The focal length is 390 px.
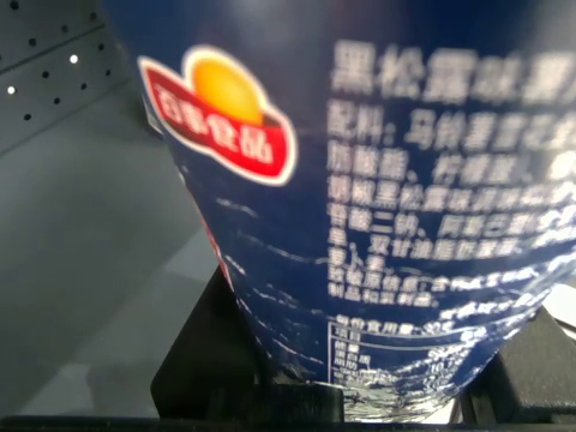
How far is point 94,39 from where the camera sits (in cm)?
32.5

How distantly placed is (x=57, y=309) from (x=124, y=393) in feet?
0.197

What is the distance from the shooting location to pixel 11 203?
25.4cm

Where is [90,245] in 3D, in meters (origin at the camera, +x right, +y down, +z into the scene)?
(-0.118, 0.018, 0.246)

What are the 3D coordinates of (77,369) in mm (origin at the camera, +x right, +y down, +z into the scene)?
(-105, 77, 204)

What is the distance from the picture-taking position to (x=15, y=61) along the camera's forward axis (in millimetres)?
286

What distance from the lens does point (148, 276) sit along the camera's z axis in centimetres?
24.0

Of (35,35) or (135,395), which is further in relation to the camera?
(35,35)

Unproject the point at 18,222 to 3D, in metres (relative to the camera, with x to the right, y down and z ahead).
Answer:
(-0.159, 0.004, 0.247)

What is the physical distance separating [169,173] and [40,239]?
0.089m

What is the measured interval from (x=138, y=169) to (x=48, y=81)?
0.338 feet

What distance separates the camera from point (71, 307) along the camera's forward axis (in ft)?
0.727

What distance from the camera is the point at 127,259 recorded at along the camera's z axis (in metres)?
0.245

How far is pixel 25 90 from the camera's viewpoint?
0.983 ft

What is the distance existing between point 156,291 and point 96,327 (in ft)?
0.115

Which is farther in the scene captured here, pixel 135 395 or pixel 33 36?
pixel 33 36

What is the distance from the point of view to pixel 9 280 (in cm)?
22.5

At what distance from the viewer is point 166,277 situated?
242mm

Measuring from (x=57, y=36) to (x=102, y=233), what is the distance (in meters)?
0.159

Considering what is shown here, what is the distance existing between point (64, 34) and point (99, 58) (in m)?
0.034
